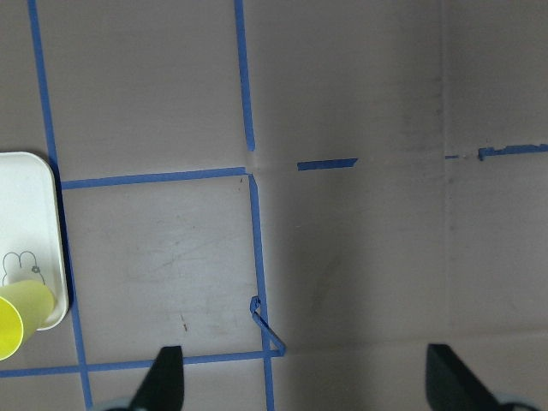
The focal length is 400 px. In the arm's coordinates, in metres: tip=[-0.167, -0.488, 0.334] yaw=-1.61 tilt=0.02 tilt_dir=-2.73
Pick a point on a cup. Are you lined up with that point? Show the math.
Cup: at (27, 301)
Going straight down, the gripper lands at: (284, 220)
Gap right in the picture ~ -0.290 m
Gap up in the picture ~ -0.080 m
Picture right, in the arm's axes = (cos(yaw), sin(yaw)) = (cos(-1.61), sin(-1.61)) = (-0.039, -0.999)
Picture up, in the arm's axes = (-sin(yaw), cos(yaw)) = (0.999, -0.039)
Move = gap right * picture right + gap up * picture up = -0.290 * (-0.039, -0.999) + (-0.080) * (0.999, -0.039) = (-0.069, 0.293) m
Target = tip + move = (-0.167, -0.488) + (-0.069, 0.293) = (-0.236, -0.195) m
Distance to move = sqrt((-0.069)**2 + 0.293**2) = 0.301 m
Lined up (within 0.02 m)? 0.301 >= 0.02, so no
